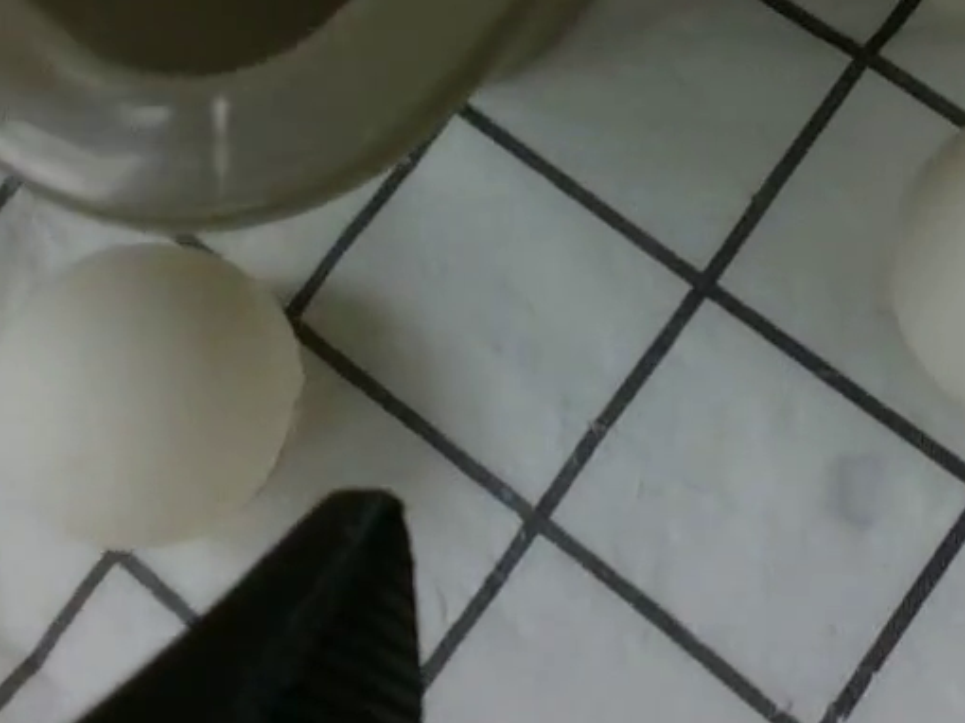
**Let's figure out how wide the plain ball @ (148, 356) is. (in cm) Answer in JSON.**
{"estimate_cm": 3.9}

**Camera-to-plain ball @ (148, 356) range, in cm? Answer in JSON.**
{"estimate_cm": 21.8}

